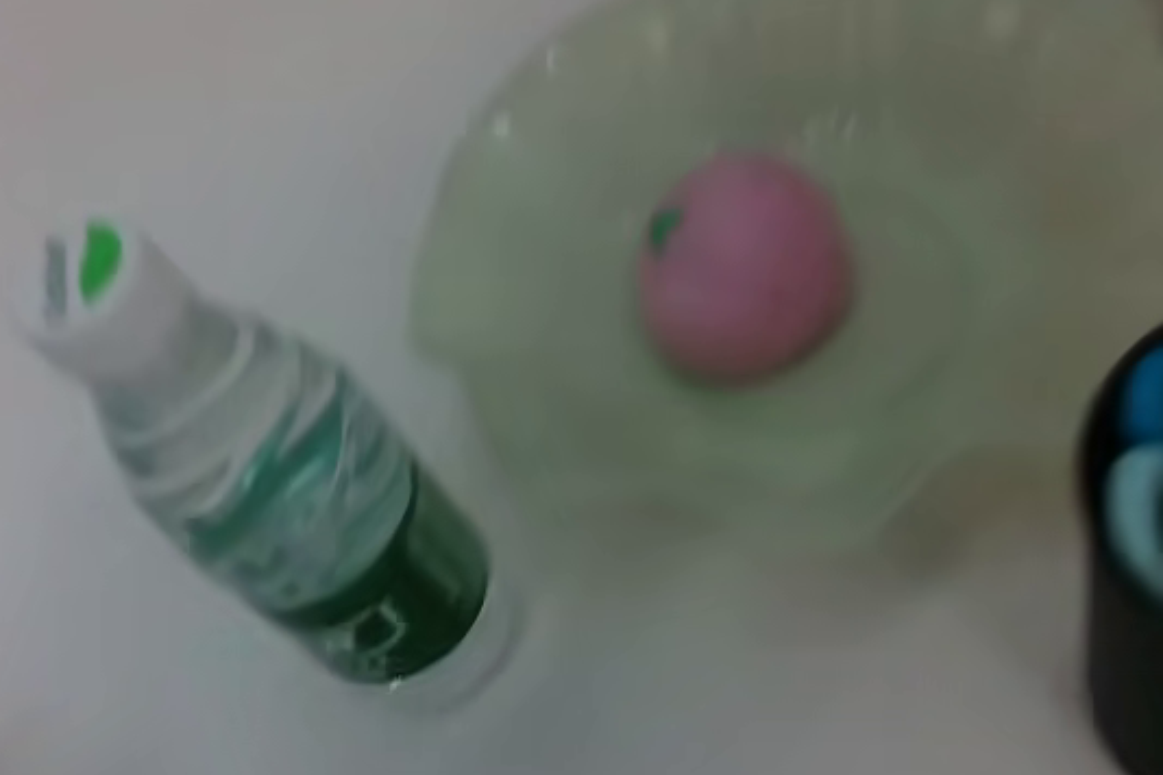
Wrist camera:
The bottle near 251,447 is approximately 5.6 cm in width.
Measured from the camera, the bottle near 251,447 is 28.7 cm away.
